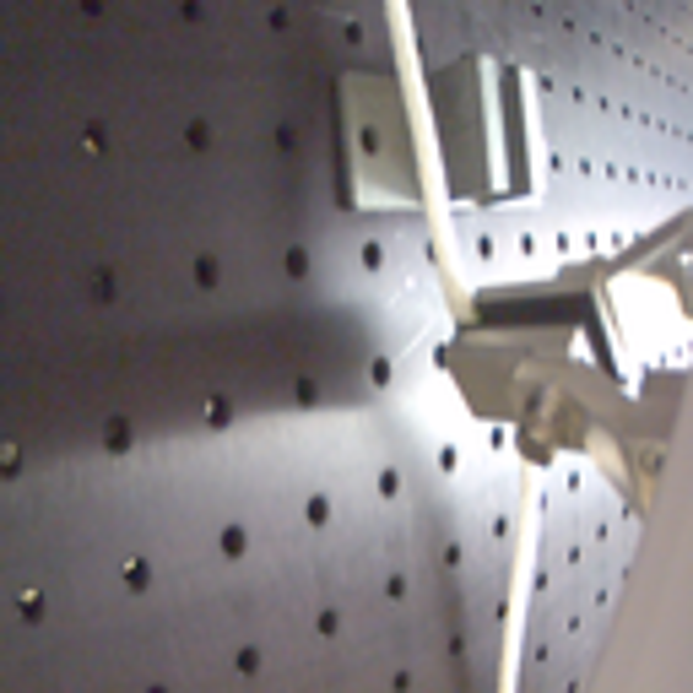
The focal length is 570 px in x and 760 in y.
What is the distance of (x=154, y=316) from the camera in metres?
0.12

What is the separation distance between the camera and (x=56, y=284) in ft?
0.36

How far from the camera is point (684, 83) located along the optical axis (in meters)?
0.31

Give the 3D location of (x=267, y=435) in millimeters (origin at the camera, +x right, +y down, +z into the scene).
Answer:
(-21, 16, 139)

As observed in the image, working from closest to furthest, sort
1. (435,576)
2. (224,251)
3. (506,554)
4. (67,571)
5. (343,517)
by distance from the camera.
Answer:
(67,571)
(224,251)
(343,517)
(435,576)
(506,554)

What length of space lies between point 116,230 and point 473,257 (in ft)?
0.37

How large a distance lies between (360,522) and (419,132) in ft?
0.26

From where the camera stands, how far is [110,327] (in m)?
0.12

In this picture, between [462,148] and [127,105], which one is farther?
[462,148]

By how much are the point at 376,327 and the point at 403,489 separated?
0.04 m

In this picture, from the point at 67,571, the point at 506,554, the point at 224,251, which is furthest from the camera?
the point at 506,554

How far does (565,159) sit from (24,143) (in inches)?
7.64

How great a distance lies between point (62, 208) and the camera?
0.11 meters

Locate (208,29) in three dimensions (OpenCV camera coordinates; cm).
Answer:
(-3.5, -5.9, 12.8)

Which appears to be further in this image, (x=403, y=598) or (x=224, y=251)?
(x=403, y=598)

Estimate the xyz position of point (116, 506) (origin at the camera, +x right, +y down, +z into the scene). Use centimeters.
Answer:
(-5.2, 2.6, 11.6)

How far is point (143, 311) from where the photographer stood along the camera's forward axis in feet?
0.39

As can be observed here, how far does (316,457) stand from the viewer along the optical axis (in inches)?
5.78

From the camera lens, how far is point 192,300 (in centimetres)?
12.7

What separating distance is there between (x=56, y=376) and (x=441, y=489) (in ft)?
0.37

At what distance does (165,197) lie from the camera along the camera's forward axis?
0.12 meters

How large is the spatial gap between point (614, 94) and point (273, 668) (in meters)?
0.24

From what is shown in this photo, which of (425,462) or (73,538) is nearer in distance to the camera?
(73,538)
